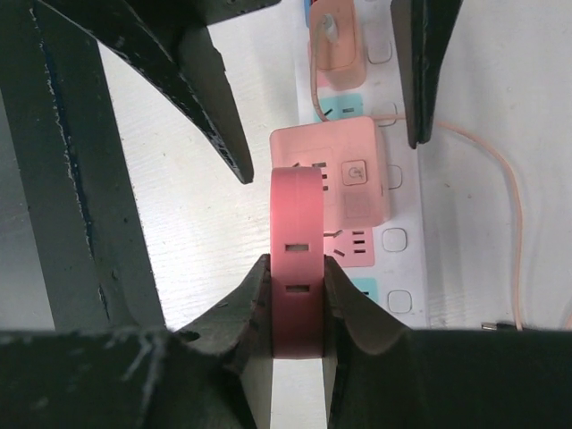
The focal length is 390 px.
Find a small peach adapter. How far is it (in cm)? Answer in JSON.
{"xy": [337, 147], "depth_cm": 20.2}
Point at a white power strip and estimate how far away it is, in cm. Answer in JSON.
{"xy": [392, 281], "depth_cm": 25.6}
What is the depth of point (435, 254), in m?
0.274
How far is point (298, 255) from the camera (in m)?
0.124
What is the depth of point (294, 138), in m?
0.208
